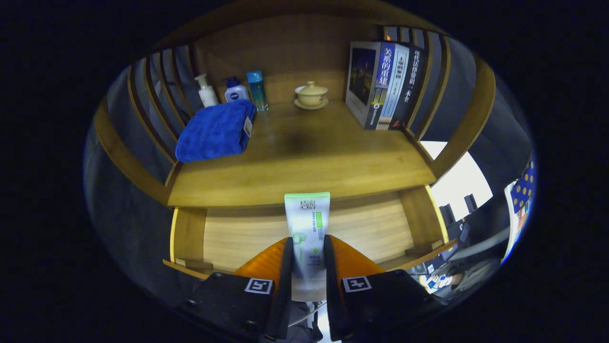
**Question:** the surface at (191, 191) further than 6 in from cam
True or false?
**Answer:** true

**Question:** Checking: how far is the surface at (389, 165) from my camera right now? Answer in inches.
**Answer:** 11.2 in

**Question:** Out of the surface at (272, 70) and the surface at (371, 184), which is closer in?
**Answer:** the surface at (371, 184)

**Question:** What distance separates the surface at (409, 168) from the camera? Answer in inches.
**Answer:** 10.9 in

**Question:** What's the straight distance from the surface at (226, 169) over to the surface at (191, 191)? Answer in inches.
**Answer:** 3.9 in

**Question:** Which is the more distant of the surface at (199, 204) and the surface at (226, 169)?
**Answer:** the surface at (226, 169)

